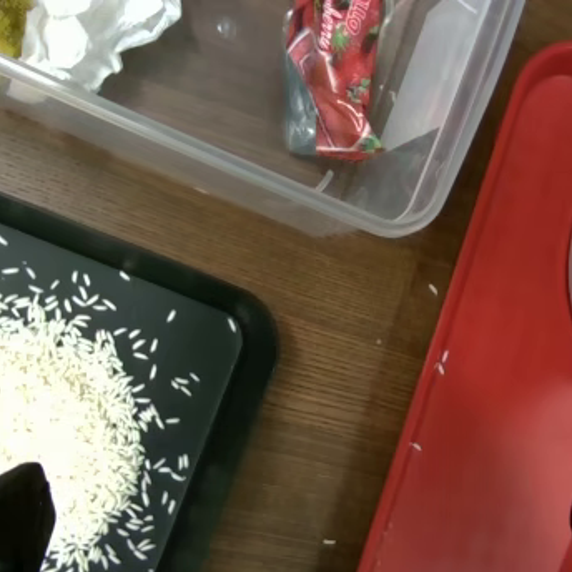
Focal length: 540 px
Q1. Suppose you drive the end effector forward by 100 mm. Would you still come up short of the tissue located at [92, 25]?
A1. Yes.

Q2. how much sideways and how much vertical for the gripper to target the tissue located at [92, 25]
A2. Left: 90 mm, then up: 77 mm.

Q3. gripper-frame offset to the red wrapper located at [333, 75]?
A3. Right: 8 mm, then up: 56 mm, then forward: 198 mm.

